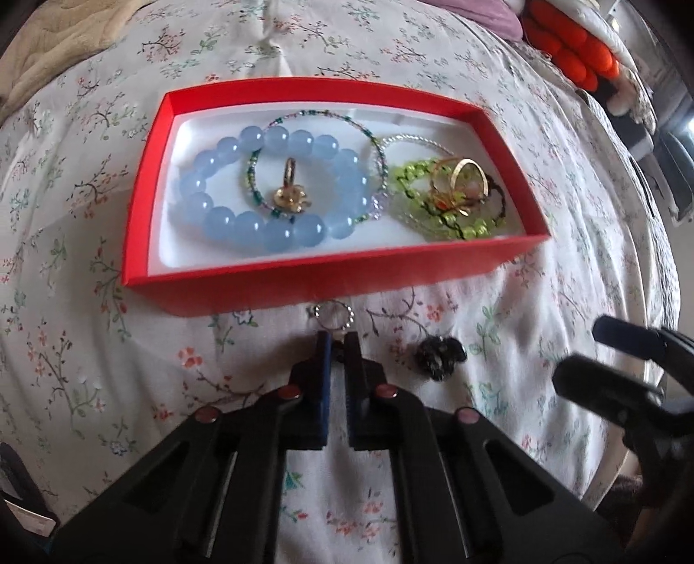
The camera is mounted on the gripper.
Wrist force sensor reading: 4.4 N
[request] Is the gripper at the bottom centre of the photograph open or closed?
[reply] Nearly closed
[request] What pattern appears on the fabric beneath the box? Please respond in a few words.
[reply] A small floral print
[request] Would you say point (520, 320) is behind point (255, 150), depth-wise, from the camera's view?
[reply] Yes
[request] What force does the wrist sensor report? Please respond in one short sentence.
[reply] The wrist sensor reports a force of 4.4 N.
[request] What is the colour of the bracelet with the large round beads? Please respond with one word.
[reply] Blue
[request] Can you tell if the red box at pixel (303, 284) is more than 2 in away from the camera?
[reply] Yes
